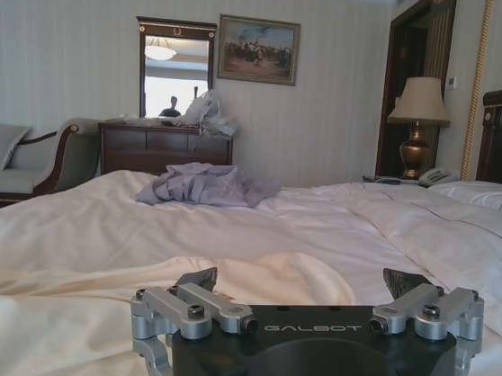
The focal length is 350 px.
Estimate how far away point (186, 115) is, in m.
3.201
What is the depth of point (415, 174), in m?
2.561
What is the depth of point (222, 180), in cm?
130.5
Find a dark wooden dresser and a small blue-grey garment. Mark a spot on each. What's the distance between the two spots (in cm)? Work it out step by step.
Dark wooden dresser: pixel (140, 147), depth ≈ 309.5 cm
Small blue-grey garment: pixel (192, 183), depth ≈ 121.2 cm
Gap across the image ≈ 101.6 cm
Depth gap = 309.5 - 121.2 = 188.3 cm
Straight-line distance = sqrt(gap across the image^2 + depth gap^2) = sqrt(101.6^2 + 188.3^2) = 214.0 cm
